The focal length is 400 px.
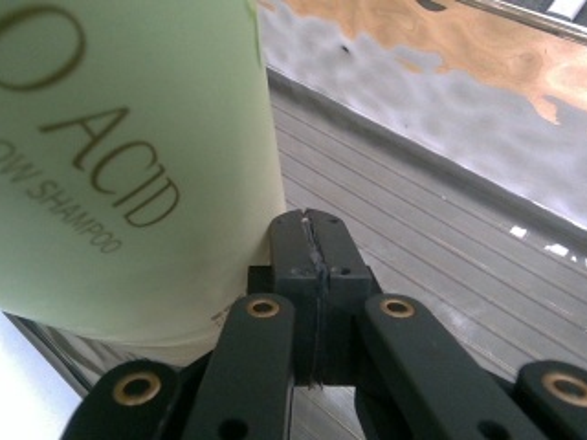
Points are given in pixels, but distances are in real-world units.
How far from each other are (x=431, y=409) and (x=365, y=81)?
0.521 feet

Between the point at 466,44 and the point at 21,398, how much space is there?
213 mm

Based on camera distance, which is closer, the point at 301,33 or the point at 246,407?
the point at 246,407

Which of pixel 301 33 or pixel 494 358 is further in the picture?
pixel 301 33

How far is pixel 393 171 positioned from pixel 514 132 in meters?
0.05

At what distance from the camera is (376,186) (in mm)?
183

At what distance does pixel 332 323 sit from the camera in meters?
0.08

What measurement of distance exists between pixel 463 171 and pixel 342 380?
13.3cm

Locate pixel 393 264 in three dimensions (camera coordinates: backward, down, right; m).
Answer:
(-0.167, 0.019, 0.041)

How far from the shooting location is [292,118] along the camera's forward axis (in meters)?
0.20

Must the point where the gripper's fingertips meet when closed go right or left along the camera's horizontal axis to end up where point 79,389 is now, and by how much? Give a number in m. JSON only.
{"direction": "left", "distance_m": 0.086}

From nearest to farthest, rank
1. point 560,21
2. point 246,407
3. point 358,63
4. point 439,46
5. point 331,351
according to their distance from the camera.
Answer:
point 246,407 → point 331,351 → point 560,21 → point 439,46 → point 358,63

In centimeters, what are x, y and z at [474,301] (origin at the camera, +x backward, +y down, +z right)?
(-15.9, 3.2, 7.0)

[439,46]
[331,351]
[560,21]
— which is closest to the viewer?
[331,351]

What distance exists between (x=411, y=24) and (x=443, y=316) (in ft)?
0.36

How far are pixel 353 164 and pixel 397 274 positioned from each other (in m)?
0.06

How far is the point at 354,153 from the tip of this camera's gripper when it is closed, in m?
0.09

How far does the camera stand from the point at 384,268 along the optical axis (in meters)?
0.17

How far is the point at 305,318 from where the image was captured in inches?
3.16

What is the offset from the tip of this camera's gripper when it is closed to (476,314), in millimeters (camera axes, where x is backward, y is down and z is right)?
(-44, 30, 68)

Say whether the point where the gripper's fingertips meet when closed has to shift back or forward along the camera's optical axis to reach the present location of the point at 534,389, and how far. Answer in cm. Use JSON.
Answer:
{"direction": "back", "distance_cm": 5.7}

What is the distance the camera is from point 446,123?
0.17 meters

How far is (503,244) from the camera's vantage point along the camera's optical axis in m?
0.17

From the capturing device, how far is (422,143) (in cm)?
19.0

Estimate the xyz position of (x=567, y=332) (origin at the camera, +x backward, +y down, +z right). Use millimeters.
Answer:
(-153, 42, 101)

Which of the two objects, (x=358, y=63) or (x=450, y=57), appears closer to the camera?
(x=450, y=57)

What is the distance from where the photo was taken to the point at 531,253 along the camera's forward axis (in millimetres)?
166
